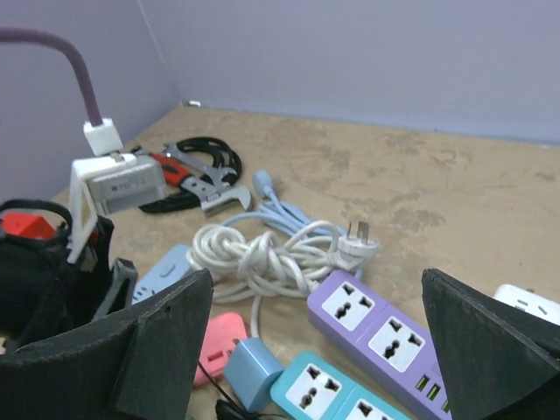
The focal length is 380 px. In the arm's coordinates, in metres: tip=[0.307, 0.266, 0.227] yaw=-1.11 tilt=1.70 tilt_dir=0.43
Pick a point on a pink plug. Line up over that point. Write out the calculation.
Pink plug: at (226, 332)
Going straight down, the gripper lands: below the image
Gap right in the image ≈ -0.123 m
Gap up in the image ≈ 0.112 m
Image right, in the arm's axes = (cos(yaw), sin(yaw)) = (cos(-1.11), sin(-1.11)) = (0.445, -0.896)
Image up, in the arm's axes = (-sin(yaw), cos(yaw)) = (0.896, 0.445)
Move = gap right × image right + gap up × image up = -0.123 × (0.445, -0.896) + 0.112 × (0.896, 0.445) = (0.046, 0.160) m
New position = tip + move = (0.307, 0.266) + (0.046, 0.160) = (0.353, 0.426) m
Length of the move = √(0.046² + 0.160²) = 0.166 m
Already lined up (within 0.02 m)? 0.166 ≥ 0.02, so no
